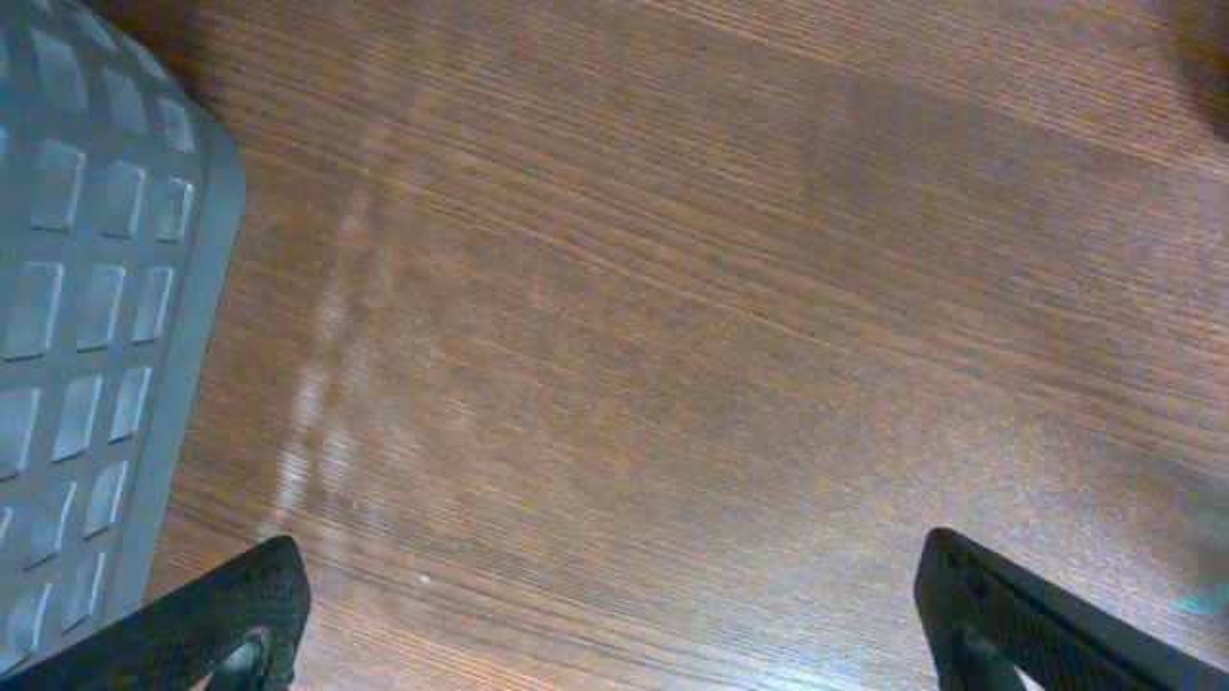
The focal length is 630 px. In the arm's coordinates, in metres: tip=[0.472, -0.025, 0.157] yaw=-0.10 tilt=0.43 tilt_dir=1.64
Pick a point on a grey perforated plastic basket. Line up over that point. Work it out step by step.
Grey perforated plastic basket: pixel (121, 171)
Where the gripper would land: (642, 414)
Error right in the image ≈ -0.153 m
Error up in the image ≈ 0.081 m
Image right, in the arm's axes = (cos(yaw), sin(yaw)) = (cos(-0.10), sin(-0.10)) = (0.995, -0.100)
Image up, in the arm's axes = (-sin(yaw), cos(yaw)) = (0.100, 0.995)
Move = error right × image right + error up × image up = -0.153 × (0.995, -0.100) + 0.081 × (0.100, 0.995) = (-0.144, 0.096) m
Target = tip + move = (0.472, -0.025) + (-0.144, 0.096) = (0.328, 0.071) m
Length of the move = √((-0.144)² + 0.096²) = 0.173 m
Lined up already (within 0.02 m)? 0.173 ≥ 0.02, so no
